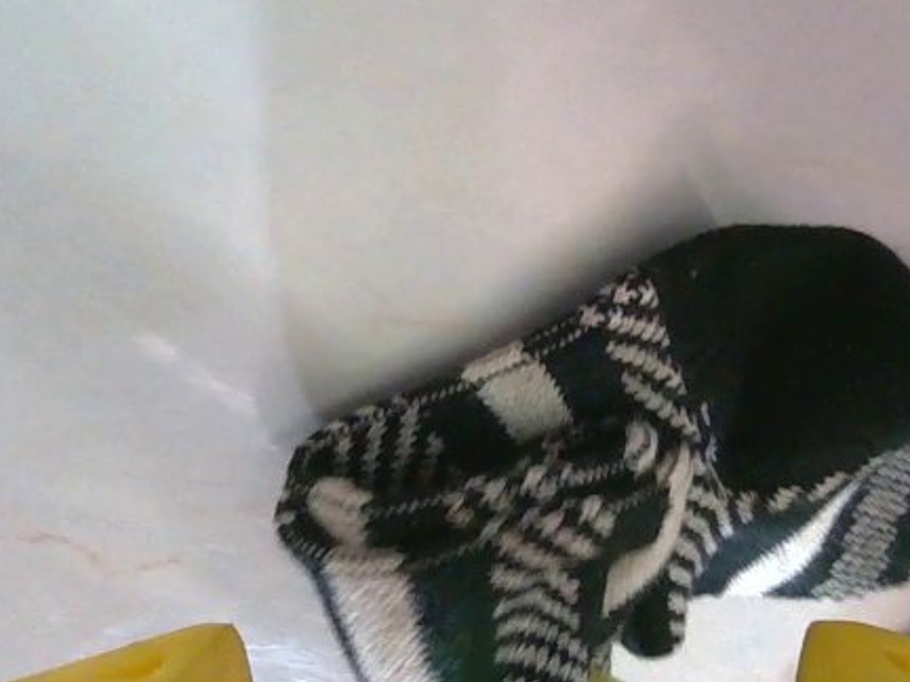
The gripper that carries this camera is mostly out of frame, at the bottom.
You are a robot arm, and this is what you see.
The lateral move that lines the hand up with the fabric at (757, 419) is 3.6 centimetres to the right.
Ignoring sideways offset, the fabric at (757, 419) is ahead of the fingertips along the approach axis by 4.2 centimetres.
